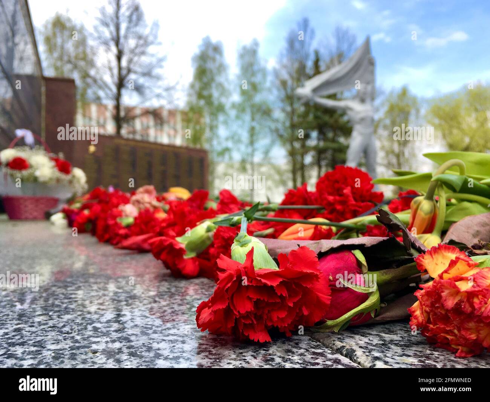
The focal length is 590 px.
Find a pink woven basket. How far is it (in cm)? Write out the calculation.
Pixel: (28, 206)
Edges: (5, 207), (57, 204)
Size in pixels = sqrt((57 - 5)**2 + (207 - 204)**2) = 52 px
Real size ~ 22.0 cm
Distance = focal length * real size / size in pixels = 590 * 22.0 / 52 = 249.6 cm
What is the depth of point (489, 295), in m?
1.15
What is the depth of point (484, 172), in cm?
133.4
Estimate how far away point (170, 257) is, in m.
1.35
